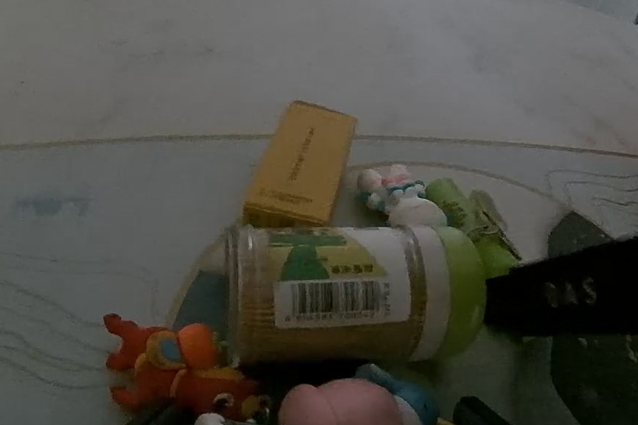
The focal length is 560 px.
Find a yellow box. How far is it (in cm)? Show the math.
Pixel: (296, 181)
Edges: (262, 158), (341, 182)
Apparent size = sqrt((341 - 262)^2 + (182 - 158)^2) = 83 px
Physical size: about 3.1 cm
Depth = focal length * physical size / apparent size = 560 * 3.1 / 83 = 20.9 cm
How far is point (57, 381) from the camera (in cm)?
16.4
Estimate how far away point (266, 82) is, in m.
0.292
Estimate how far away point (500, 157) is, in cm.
28.4
